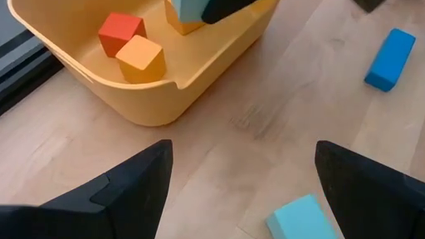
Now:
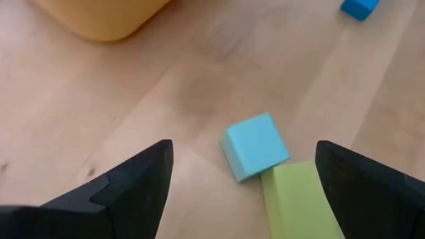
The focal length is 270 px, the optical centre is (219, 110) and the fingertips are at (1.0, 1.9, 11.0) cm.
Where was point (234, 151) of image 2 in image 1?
[282, 234]
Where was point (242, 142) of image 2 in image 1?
[289, 224]
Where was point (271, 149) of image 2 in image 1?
[318, 231]
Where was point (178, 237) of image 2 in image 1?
out of view
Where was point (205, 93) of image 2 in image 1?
[247, 170]
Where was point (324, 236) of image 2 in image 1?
out of view
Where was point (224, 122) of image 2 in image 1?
[267, 199]
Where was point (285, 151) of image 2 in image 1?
[332, 233]
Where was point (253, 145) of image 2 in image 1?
[300, 227]
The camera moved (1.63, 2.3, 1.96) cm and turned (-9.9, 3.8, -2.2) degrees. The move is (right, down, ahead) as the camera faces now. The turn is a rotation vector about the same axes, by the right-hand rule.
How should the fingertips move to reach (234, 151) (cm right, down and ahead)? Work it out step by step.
Same point in image 1: (282, 234)
Lens distortion: small
Without the rotation = (282, 234) rotated by (9.9, -3.8, 2.2) degrees = (257, 182)
Parallax in y = 182 − 151 = 31 px
Pixels from centre = 182 − 110 = 72 px
Depth = (focal length × move down − pixels from centre × move ahead) ÷ parallax = (270 × 2.3 − 72 × 1.96) ÷ 31 = (621 − 141.12) ÷ 31 = 479.88 ÷ 31 = 15.5 cm
Right of the camera = (x − centre x) × depth ÷ focal length = (234 − 219) × 15.5 ÷ 270 = 0.9 cm
Down from the camera = (y − centre y) × depth ÷ focal length = (151 − 110) × 15.5 ÷ 270 = 2.4 cm
Offset = (right, down, depth) − fingertips = (0.9, 2.4, 15.5) − (1.0, 1.9, 11.0) = (-0.1, 0.5, 4.5) cm
Would the fingertips close on that exact spot? no
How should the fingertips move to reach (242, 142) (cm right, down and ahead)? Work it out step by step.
Same point in image 1: (289, 224)
Lens distortion: small
Without the rotation = (289, 224) rotated by (9.9, -3.8, 2.2) degrees = (264, 173)
Parallax in y = 173 − 142 = 31 px
Pixels from centre = 173 − 110 = 63 px
Depth = (focal length × move down − pixels from centre × move ahead) ÷ parallax = (270 × 2.3 − 63 × 1.96) ÷ 31 = (621 − 123.48) ÷ 31 = 497.52 ÷ 31 = 16.0 cm
Right of the camera = (x − centre x) × depth ÷ focal length = (242 − 219) × 16.0 ÷ 270 = 1.4 cm
Down from the camera = (y − centre y) × depth ÷ focal length = (142 − 110) × 16.0 ÷ 270 = 1.9 cm
Offset = (right, down, depth) − fingertips = (1.4, 1.9, 16.0) − (1.0, 1.9, 11.0) = (0.4, 0.0, 5.0) cm
Would the fingertips close on that exact spot? no
